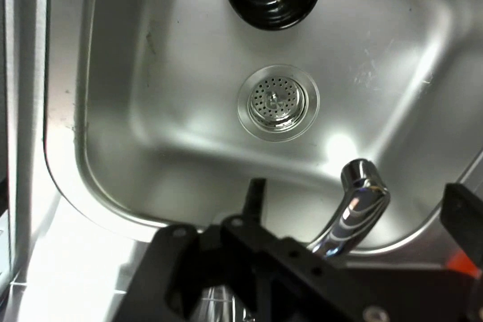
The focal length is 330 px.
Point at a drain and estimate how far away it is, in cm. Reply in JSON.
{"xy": [278, 99], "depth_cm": 48.3}
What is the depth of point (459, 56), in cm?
46.3
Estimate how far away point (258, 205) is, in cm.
13.1
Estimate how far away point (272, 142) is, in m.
0.519
